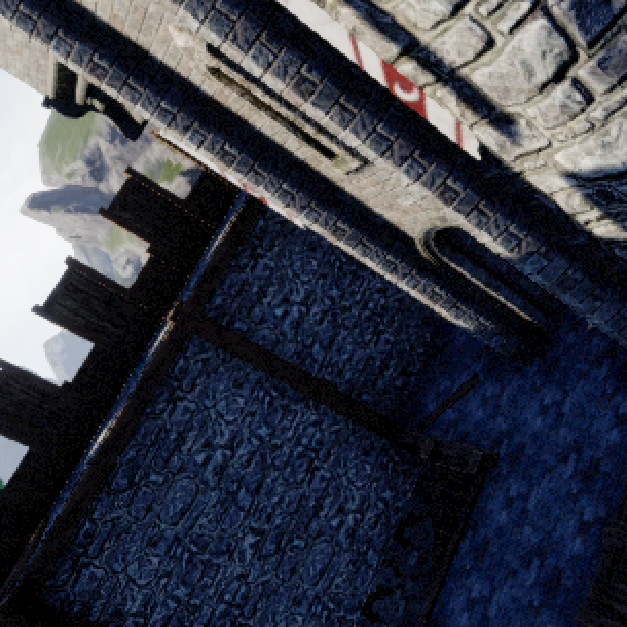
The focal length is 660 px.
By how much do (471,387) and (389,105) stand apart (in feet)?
21.8

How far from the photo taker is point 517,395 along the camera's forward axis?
10.8 m

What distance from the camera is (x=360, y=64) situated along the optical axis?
6123 millimetres

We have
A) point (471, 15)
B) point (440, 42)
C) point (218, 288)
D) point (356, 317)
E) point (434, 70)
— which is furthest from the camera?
point (356, 317)

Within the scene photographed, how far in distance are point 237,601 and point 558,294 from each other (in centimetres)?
820

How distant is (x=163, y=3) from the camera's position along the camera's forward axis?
20.5 feet

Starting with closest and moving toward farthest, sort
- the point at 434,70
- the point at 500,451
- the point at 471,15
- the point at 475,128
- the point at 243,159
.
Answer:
the point at 471,15
the point at 434,70
the point at 475,128
the point at 243,159
the point at 500,451

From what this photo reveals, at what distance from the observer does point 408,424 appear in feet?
43.5

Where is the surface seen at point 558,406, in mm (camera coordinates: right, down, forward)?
(3756, 1389, 9823)

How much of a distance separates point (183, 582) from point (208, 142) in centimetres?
762

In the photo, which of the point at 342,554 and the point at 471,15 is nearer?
the point at 471,15

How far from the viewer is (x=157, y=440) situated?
1192cm

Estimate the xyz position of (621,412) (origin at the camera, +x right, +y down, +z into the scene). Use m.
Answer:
(4.22, 1.33, 8.70)

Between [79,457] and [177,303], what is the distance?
10.7 feet

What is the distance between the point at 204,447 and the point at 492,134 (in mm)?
7980

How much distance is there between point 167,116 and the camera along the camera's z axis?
8958 mm

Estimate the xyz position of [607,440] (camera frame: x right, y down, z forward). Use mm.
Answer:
(4001, 1707, 8688)

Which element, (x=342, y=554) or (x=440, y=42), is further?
(x=342, y=554)

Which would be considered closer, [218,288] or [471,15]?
[471,15]

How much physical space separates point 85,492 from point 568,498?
7591mm

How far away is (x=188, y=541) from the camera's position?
12072 mm

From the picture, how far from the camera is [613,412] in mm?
8829

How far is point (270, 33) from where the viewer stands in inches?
247
